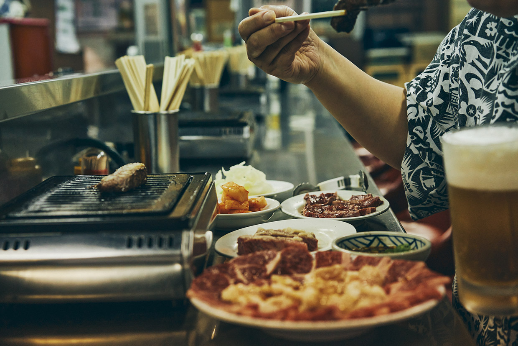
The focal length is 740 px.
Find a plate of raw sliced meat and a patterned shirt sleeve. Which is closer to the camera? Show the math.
Plate of raw sliced meat: pixel (315, 292), depth ~ 70.4 cm
Patterned shirt sleeve: pixel (427, 134), depth ~ 105.3 cm
Compare the depths: 70.4 < 105.3
Answer: plate of raw sliced meat
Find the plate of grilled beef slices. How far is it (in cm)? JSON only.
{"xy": [284, 237], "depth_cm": 87.5}
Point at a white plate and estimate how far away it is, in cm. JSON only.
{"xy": [317, 327], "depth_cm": 66.7}
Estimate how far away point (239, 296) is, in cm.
72.1
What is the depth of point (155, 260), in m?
0.768
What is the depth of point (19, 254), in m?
0.771
